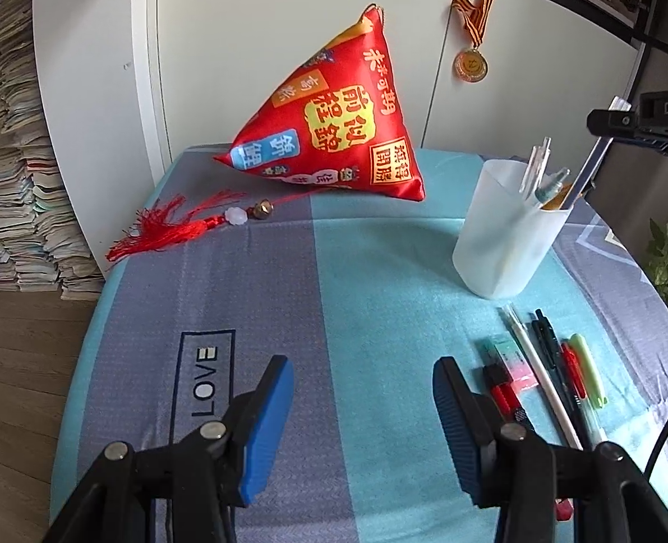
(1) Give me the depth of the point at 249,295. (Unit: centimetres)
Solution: 24.8
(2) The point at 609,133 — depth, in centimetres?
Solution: 14.7
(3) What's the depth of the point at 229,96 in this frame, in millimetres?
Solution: 558
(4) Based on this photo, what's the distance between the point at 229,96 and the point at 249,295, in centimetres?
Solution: 47.9
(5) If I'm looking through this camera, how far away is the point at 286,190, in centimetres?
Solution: 34.9
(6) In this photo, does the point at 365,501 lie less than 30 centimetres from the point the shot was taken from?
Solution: yes
